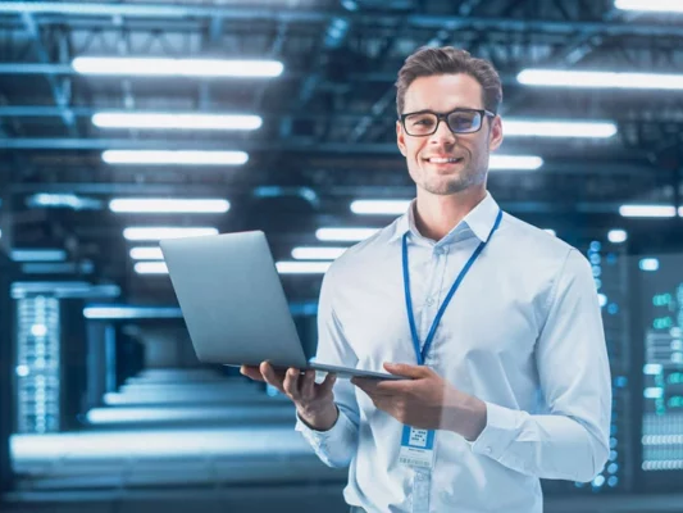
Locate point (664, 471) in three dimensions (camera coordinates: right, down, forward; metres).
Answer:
(2.23, 1.48, 6.65)

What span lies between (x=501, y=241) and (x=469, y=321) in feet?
0.46

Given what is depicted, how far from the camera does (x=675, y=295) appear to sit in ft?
21.3

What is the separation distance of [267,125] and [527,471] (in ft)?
34.3

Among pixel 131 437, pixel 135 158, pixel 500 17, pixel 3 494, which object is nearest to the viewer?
pixel 3 494

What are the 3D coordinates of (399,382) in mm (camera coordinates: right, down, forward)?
(78, 170, 1281)

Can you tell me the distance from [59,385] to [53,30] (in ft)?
14.6

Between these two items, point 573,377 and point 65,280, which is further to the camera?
point 65,280

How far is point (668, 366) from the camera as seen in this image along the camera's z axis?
21.5ft

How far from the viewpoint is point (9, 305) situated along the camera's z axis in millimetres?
7121

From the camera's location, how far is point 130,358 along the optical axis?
2605 centimetres

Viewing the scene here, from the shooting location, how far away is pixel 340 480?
8.49 metres

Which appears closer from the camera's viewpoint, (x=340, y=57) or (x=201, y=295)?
(x=201, y=295)

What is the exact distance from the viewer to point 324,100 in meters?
11.3

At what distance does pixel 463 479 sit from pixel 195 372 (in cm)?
3534

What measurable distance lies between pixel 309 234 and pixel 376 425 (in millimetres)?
9295

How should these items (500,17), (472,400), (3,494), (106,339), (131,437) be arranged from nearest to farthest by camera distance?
1. (472,400)
2. (3,494)
3. (500,17)
4. (131,437)
5. (106,339)

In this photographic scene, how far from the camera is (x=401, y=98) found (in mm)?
1480

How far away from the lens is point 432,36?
9423 mm

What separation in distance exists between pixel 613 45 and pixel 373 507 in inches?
332

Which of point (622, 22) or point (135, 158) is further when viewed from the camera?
point (135, 158)

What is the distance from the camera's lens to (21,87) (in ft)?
36.6

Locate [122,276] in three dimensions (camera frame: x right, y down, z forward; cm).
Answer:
(-295, 27, 1259)
